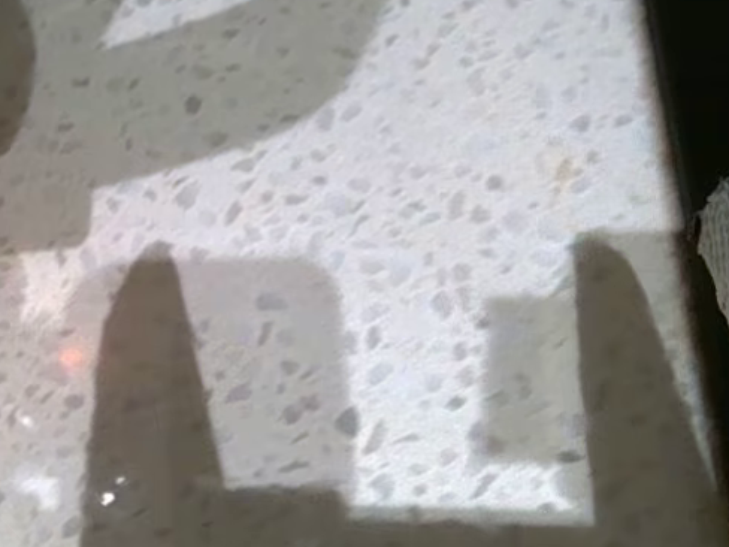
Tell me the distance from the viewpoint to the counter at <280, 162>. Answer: 18.2 centimetres.
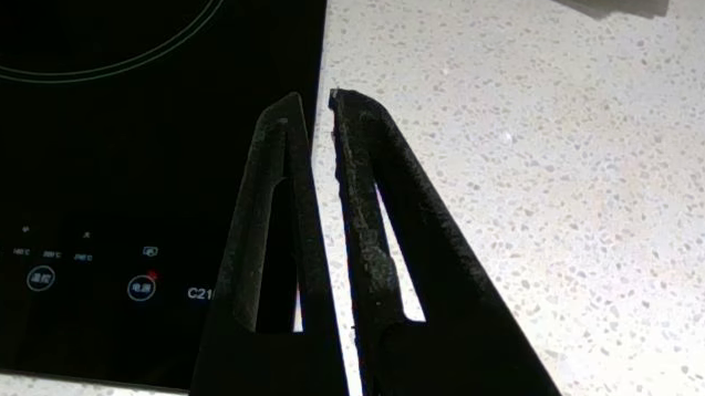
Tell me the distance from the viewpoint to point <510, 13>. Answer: 42.5 centimetres.
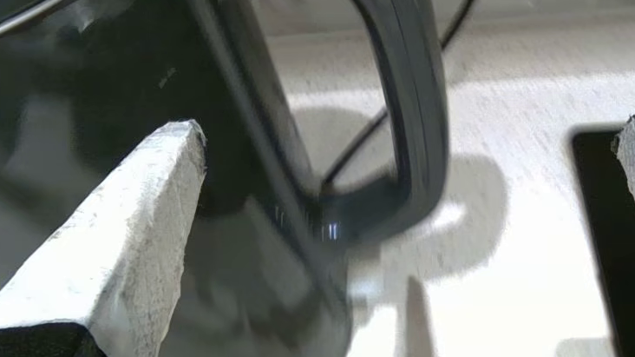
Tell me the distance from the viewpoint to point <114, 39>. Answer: 12.9 centimetres.
